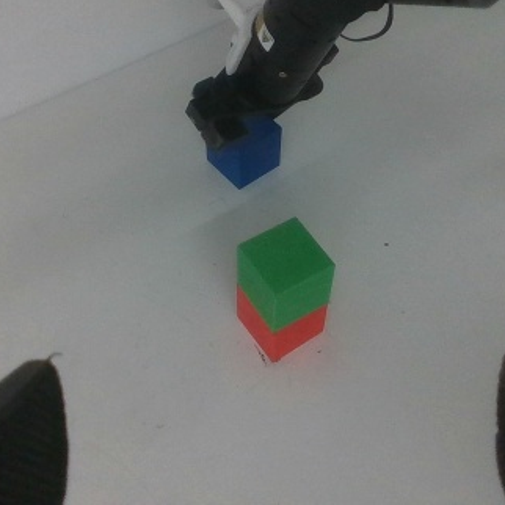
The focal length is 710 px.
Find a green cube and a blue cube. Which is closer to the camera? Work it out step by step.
Green cube: at (284, 264), depth ≈ 48.7 cm
Blue cube: at (247, 159), depth ≈ 62.7 cm
Comparison: 48.7 < 62.7
Answer: green cube
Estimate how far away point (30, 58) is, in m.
0.68
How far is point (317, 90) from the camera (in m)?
0.56
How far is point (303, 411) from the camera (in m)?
0.52
